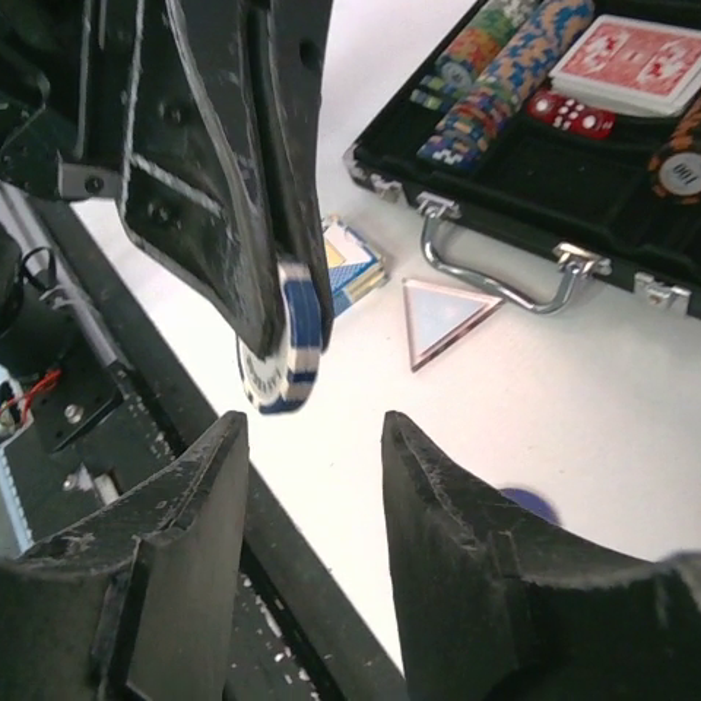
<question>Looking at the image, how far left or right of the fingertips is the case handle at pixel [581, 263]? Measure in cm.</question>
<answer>14.9 cm right</answer>
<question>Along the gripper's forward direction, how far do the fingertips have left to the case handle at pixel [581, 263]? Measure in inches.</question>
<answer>roughly 7.1 in</answer>
